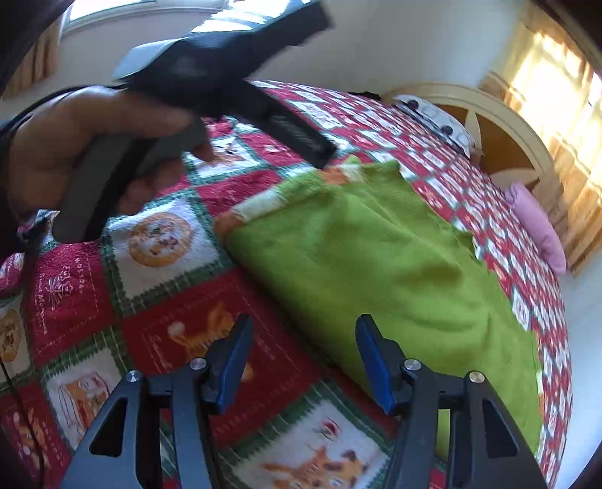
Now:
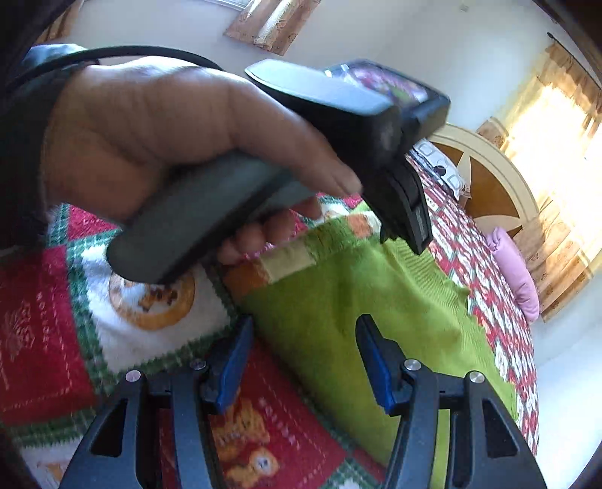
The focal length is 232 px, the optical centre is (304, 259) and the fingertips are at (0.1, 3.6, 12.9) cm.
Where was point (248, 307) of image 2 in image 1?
[231, 245]
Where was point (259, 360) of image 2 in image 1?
[247, 289]
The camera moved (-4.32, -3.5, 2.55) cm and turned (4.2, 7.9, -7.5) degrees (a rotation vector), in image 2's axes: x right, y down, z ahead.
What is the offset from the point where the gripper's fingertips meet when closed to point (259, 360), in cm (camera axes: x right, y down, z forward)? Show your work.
In image 1: (247, 289)
Lens distortion: too large to triangulate
Estimated depth ≈ 11.0 cm
Right of the camera ≈ -2.3 cm
Down from the camera ≈ 5.2 cm
From the fingertips = (right, down, depth) - fingertips = (-2.3, 5.2, 11.0) - (0.1, 3.6, 12.9) = (-2.4, 1.6, -1.9) cm
Is that point where the fingertips would close? maybe
